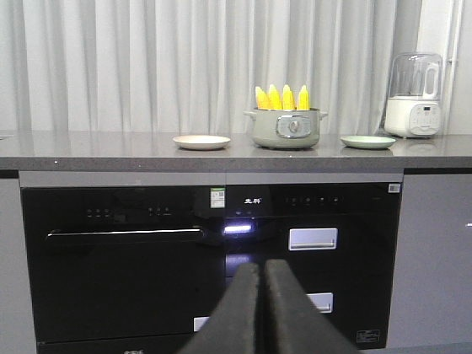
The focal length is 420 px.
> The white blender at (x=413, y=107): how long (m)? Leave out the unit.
0.36
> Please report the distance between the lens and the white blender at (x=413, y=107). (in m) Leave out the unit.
1.78
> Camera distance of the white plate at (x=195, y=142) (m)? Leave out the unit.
1.35
